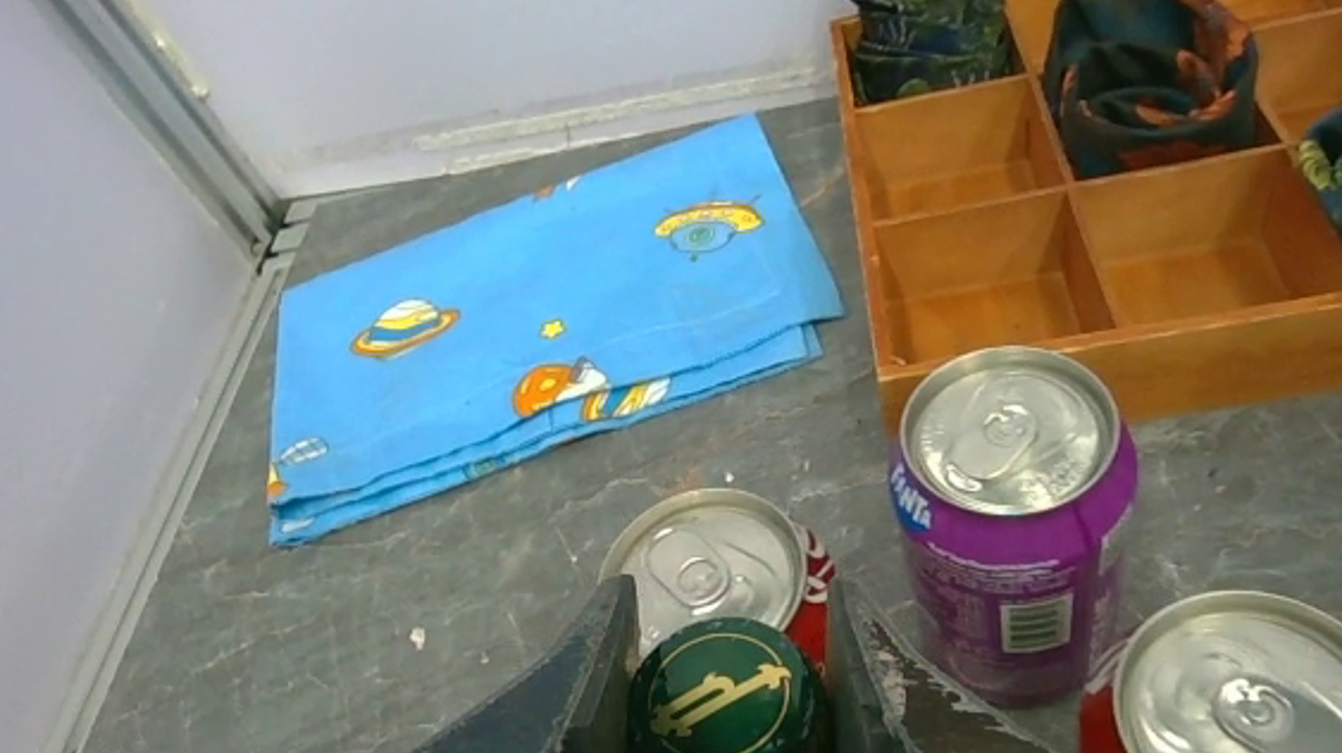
Input: Given the purple can @ (x=1014, y=470) and the green-and-gold cap @ (x=728, y=706), return the one closer to the camera.
[A] the green-and-gold cap [B] the purple can
Output: A
Input: how far away is the red can @ (x=706, y=554) from the camera in this shot
[A] 494 mm [B] 235 mm
Output: B
Input: Give your best guess for how wide the purple can @ (x=1014, y=470) is.
[A] 254 mm [B] 55 mm [C] 118 mm [D] 26 mm
Output: B
